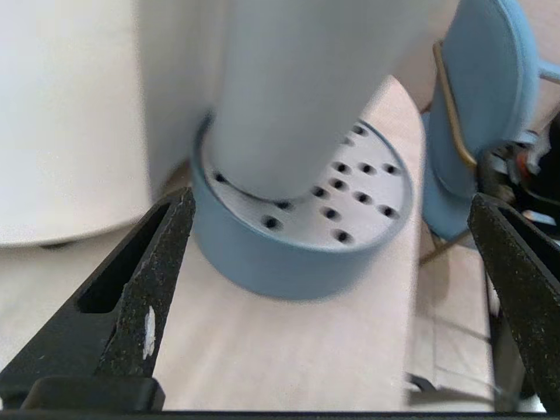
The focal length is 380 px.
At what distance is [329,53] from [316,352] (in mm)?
156

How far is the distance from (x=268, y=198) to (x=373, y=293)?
3.90 inches

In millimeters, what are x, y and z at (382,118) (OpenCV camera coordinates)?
(107, -95, 390)

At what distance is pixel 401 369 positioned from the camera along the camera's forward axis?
0.214 m

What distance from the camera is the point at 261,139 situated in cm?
17.5

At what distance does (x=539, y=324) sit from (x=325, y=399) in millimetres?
137

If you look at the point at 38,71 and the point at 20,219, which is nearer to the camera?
the point at 38,71

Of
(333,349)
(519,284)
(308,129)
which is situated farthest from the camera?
(333,349)

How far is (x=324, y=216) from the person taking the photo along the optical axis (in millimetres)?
210

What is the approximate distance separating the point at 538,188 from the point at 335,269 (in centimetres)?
29.6

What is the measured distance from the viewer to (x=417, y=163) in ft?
1.159

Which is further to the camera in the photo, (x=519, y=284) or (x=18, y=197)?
(x=18, y=197)

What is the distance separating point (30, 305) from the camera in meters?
0.200

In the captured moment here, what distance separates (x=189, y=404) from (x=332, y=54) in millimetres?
169

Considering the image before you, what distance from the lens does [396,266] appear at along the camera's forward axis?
262 mm

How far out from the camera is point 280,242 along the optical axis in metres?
0.190

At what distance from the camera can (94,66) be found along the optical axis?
13.8cm

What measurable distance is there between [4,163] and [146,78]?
0.070m

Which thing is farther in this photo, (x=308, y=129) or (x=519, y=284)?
(x=308, y=129)

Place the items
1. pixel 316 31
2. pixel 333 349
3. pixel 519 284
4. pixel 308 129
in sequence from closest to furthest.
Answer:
1. pixel 519 284
2. pixel 316 31
3. pixel 308 129
4. pixel 333 349

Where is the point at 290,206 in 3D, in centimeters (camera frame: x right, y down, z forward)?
(0.6, -0.2, 21.0)

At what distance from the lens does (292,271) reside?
0.205 metres

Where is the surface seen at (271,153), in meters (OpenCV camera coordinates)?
(-0.004, -0.027, 0.179)
